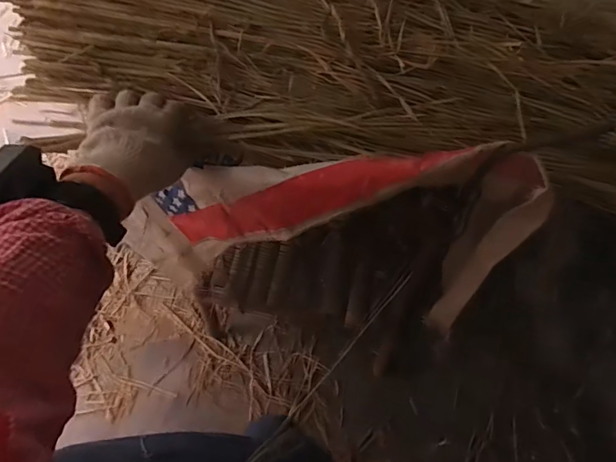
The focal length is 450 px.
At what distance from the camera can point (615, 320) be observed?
0.747m

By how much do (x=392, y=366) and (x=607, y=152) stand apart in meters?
0.510

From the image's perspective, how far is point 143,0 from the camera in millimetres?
534

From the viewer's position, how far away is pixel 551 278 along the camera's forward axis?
3.000 ft

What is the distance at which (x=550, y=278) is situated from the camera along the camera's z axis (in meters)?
0.915

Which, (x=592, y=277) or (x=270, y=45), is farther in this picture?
(x=592, y=277)

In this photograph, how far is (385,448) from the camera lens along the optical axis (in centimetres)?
79.8

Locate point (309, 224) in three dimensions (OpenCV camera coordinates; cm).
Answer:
(0.3, -0.8, 49.9)

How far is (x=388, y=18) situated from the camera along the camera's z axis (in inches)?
21.24

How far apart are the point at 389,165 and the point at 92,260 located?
0.926 feet

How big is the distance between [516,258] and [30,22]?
0.975m

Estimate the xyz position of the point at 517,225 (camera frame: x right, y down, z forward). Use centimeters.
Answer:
(24.0, -0.7, 49.2)

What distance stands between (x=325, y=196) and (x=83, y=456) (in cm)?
32.6

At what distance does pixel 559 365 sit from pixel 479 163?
24.34 inches

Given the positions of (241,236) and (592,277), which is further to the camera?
(592,277)

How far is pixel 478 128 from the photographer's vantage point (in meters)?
0.528

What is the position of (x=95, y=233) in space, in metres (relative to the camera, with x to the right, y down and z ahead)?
(-0.157, 0.002, 0.351)

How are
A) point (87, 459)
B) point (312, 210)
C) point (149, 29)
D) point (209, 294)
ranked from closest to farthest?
point (87, 459)
point (312, 210)
point (149, 29)
point (209, 294)

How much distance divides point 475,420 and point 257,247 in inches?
20.59

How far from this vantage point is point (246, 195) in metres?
0.505

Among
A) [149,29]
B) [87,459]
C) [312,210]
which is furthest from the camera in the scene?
[149,29]

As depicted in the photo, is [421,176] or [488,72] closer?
[421,176]

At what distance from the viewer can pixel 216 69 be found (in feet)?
1.780
